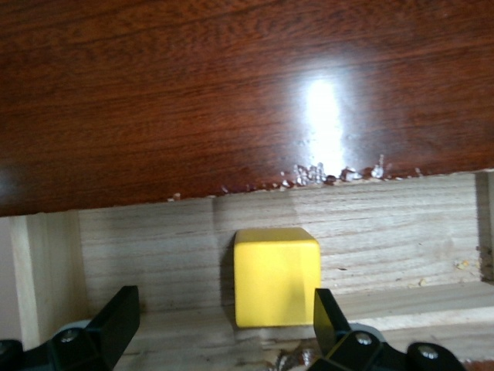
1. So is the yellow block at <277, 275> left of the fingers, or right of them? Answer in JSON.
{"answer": "right"}
